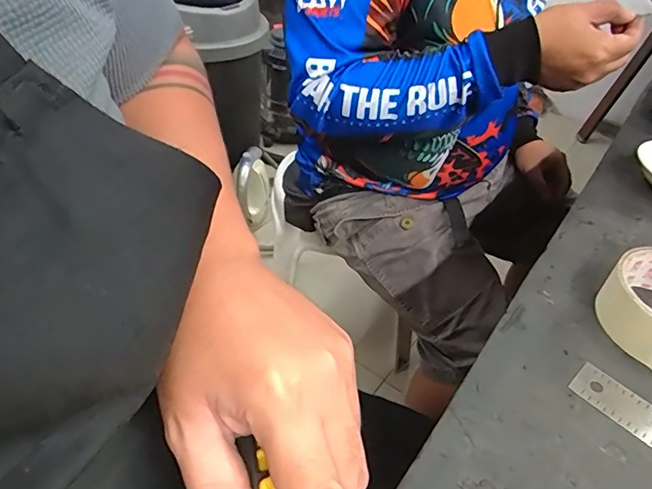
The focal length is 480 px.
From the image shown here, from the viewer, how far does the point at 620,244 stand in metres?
0.382

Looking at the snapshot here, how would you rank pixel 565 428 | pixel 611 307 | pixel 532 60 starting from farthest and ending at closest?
pixel 532 60
pixel 611 307
pixel 565 428

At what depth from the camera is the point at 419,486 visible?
240 millimetres

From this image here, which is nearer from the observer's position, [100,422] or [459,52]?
[100,422]

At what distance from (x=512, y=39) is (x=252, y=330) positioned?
43.2 centimetres

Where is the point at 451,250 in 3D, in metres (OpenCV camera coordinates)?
(0.177, 0.009, 0.665)

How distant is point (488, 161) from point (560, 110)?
1.823 metres

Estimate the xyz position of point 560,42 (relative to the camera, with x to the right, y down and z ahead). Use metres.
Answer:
(0.223, -0.192, 0.444)

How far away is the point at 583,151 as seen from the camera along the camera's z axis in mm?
2143

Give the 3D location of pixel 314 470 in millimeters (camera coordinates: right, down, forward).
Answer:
(-4, 90, 192)

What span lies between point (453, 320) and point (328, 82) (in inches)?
13.93

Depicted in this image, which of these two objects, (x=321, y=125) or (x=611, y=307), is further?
(x=321, y=125)

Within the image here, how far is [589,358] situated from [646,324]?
0.131 ft

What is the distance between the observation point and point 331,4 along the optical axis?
502mm

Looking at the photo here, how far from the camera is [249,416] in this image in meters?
0.198

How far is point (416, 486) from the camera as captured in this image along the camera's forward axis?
24.0 centimetres

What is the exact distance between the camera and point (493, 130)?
663mm

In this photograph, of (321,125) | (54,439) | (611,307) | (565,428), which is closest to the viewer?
(54,439)

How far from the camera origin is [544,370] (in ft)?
0.959

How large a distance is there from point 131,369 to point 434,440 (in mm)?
160

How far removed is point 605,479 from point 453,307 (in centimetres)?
40.8

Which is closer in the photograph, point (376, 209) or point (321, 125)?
point (321, 125)

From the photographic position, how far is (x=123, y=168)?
21.6cm
